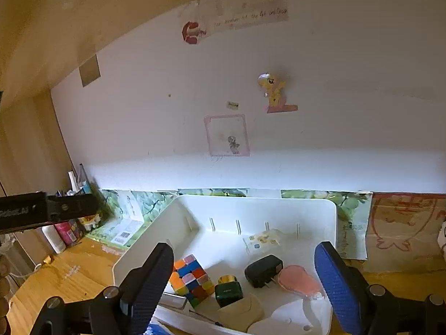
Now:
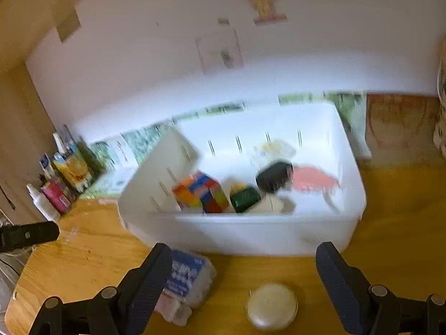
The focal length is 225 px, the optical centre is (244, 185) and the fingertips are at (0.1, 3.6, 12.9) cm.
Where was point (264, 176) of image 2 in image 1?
[253, 270]
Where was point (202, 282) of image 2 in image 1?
out of view
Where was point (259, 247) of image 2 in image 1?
out of view
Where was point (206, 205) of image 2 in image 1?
[192, 290]
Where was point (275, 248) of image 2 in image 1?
out of view
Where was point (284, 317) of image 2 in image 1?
out of view
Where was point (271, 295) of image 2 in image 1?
out of view
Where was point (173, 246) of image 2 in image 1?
[155, 322]
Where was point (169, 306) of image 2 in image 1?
out of view
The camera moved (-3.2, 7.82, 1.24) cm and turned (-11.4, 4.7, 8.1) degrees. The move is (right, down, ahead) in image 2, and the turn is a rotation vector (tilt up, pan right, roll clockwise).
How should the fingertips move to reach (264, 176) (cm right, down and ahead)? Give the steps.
In image 1: (253, 270)
Lens distortion: too large to triangulate
Depth by eye ≈ 34.1 cm
Right of the camera = (x − centre x) × depth / focal length = (264 − 244) × 34.1 / 225 = 3.0 cm
Down from the camera = (y − centre y) × depth / focal length = (176 − 185) × 34.1 / 225 = -1.4 cm
From the fingertips = (right, down, depth) − fingertips = (3.0, -1.4, 34.1) − (0.1, 3.6, 12.9) = (2.9, -5.0, 21.2) cm
If I closed now, would that point be between the fingertips? no
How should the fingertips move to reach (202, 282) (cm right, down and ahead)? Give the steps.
In image 1: out of view, so can't triangulate
Depth by eye ≈ 23.7 cm
Right of the camera ≈ -4.9 cm
Down from the camera ≈ 11.2 cm
From the fingertips = (right, down, depth) − fingertips = (-4.9, 11.2, 23.7) − (0.1, 3.6, 12.9) = (-5.0, 7.6, 10.8) cm
If I closed now, would that point be between the fingertips? no
